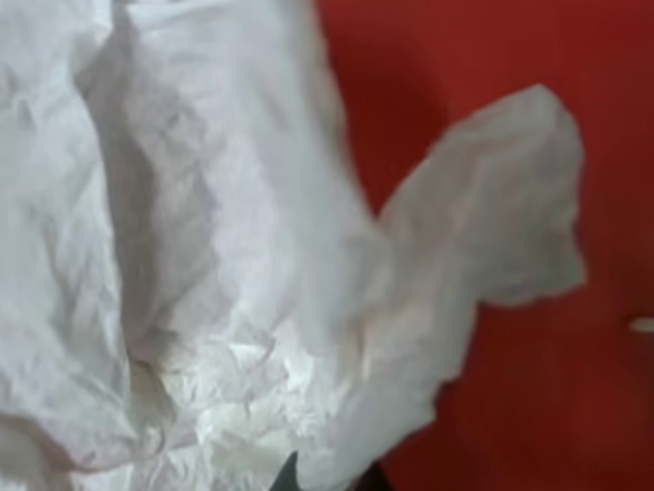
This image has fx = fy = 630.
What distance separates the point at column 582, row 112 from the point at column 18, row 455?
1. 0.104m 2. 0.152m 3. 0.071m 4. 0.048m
1
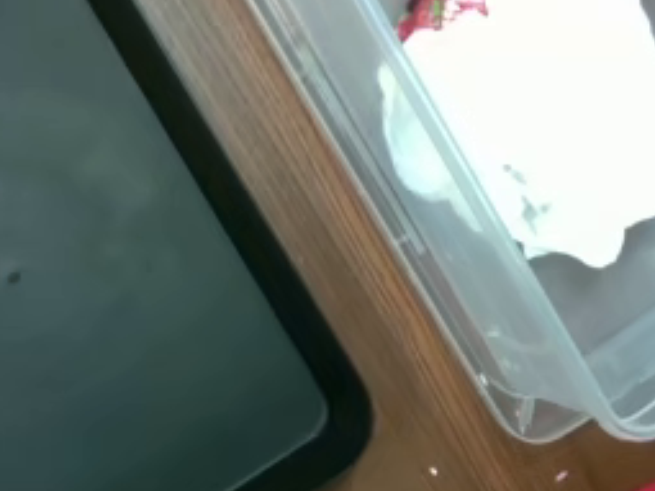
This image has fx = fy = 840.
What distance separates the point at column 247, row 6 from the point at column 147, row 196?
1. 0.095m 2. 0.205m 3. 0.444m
1
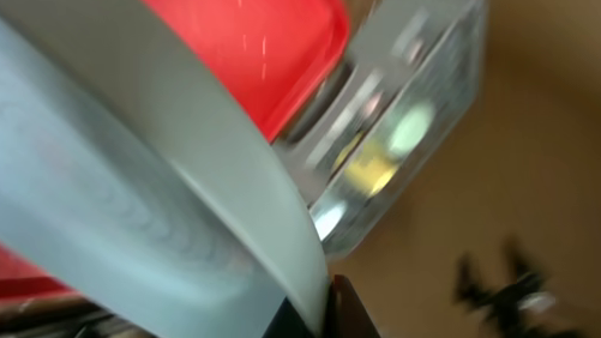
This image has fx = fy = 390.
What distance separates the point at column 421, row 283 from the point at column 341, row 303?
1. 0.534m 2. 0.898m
2
